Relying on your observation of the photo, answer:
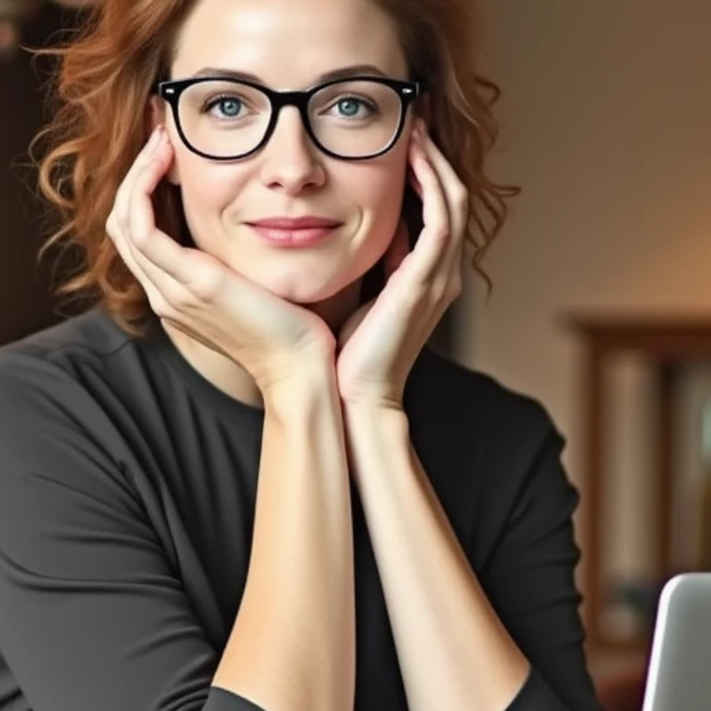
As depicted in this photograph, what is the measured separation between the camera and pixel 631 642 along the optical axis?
6.90 meters

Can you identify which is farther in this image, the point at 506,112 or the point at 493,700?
the point at 506,112

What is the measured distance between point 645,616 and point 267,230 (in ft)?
16.7

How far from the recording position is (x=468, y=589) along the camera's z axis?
1602 millimetres

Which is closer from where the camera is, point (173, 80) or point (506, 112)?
point (173, 80)

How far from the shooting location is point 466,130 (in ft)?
6.30

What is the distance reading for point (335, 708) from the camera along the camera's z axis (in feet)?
5.06

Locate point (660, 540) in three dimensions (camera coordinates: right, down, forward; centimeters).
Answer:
(84, 51, 693)

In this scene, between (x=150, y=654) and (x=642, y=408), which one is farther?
(x=642, y=408)

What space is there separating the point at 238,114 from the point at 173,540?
301 mm

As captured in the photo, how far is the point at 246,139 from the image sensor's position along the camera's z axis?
1.73 metres

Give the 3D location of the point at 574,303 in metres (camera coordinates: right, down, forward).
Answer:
(0.63, -0.15, 7.20)

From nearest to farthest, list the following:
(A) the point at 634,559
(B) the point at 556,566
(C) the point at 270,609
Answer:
(C) the point at 270,609 < (B) the point at 556,566 < (A) the point at 634,559

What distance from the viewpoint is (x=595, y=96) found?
7174 mm

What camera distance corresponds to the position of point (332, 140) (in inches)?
68.9

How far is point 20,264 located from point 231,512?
4.84 m

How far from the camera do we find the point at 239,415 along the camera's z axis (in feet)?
5.95

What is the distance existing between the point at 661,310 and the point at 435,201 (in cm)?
529

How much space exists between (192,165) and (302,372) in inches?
7.1

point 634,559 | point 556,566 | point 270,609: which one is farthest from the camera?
point 634,559

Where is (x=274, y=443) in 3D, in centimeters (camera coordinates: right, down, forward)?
(-5, 6, 165)

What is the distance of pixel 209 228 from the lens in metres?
1.76

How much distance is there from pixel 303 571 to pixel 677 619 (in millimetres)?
466
